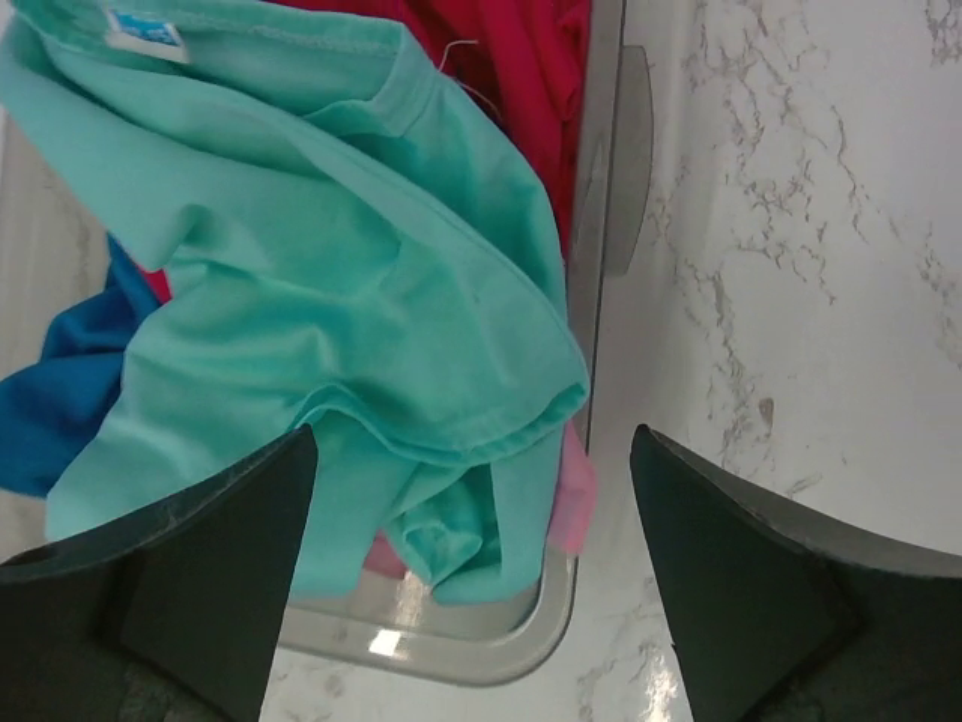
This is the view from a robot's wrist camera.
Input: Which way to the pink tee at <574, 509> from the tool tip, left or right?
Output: Right.
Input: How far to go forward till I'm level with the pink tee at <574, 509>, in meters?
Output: 0.02 m.
